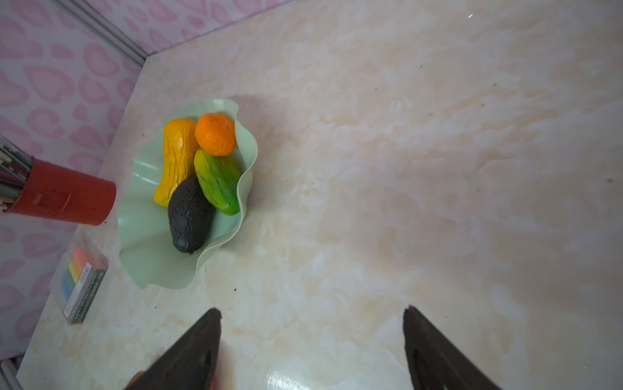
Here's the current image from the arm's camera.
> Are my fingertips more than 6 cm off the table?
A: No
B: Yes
B: Yes
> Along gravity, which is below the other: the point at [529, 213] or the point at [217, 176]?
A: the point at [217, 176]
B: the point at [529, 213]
B: the point at [529, 213]
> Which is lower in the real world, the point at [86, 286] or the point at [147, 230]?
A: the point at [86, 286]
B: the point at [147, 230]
A: the point at [86, 286]
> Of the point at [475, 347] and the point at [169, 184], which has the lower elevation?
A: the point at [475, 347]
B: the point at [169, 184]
A: the point at [475, 347]
